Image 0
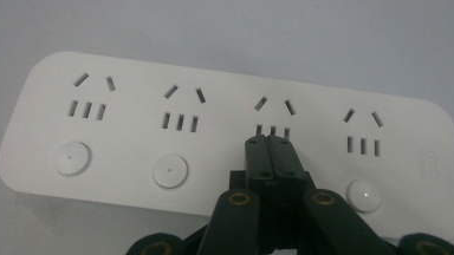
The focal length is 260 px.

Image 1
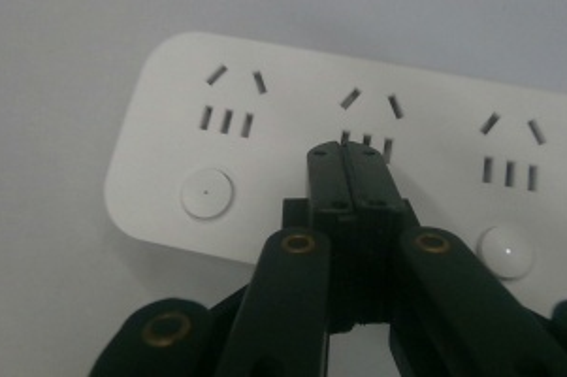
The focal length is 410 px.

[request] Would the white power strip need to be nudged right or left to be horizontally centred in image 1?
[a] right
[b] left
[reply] b
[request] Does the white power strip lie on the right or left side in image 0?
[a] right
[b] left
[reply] b
